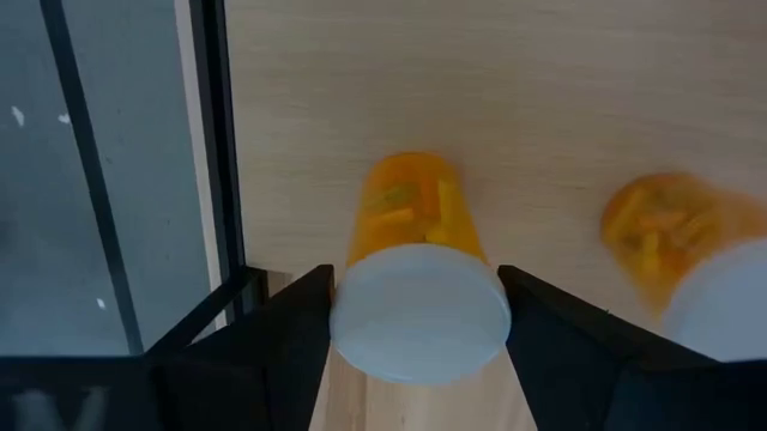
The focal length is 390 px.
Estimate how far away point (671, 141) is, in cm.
12.8
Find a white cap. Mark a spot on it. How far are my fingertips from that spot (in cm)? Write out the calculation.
Where the fingertips would meet: pixel (422, 286), depth ≈ 11.0 cm
White cap: pixel (422, 315), depth ≈ 9.1 cm
Forward = object depth - fingertip depth = 9.1 - 11.0 = -1.9 cm
Right of the fingertips ≈ -0.2 cm
Down from the fingertips ≈ 0.4 cm
Total distance = √(forward² + right² + down²) = √((-1.9)² + (-0.2)² + 0.4²) = 2.0 cm
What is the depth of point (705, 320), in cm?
7.9
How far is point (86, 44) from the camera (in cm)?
78.6
